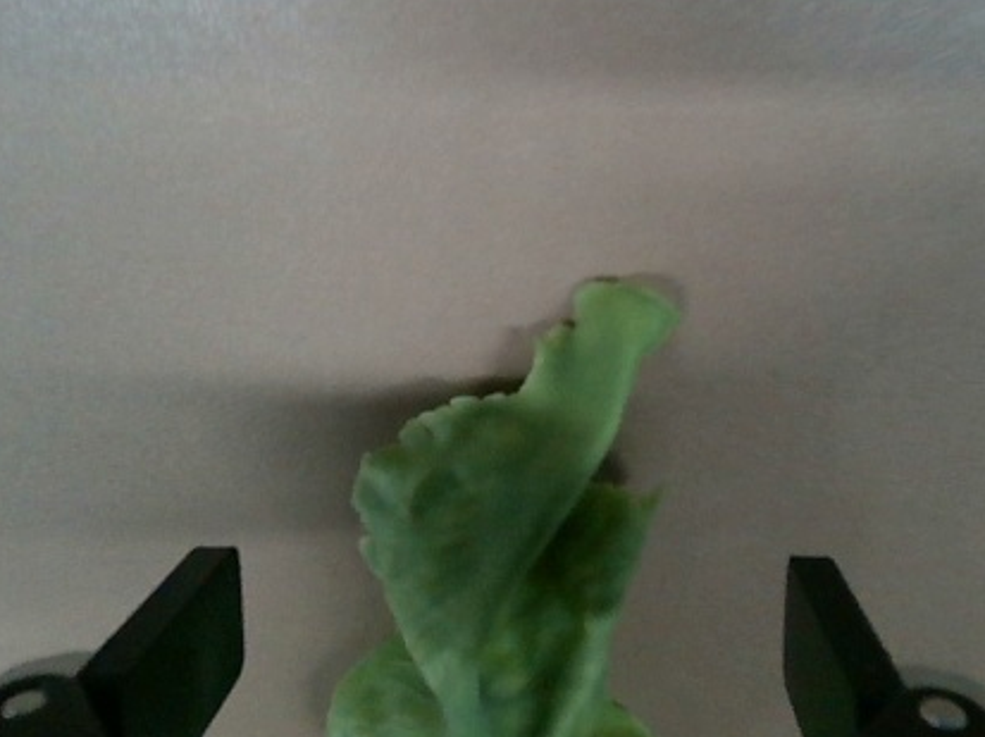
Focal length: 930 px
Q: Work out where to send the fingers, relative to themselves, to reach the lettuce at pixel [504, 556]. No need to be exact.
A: left: 1 mm / up: 10 mm / back: 5 mm
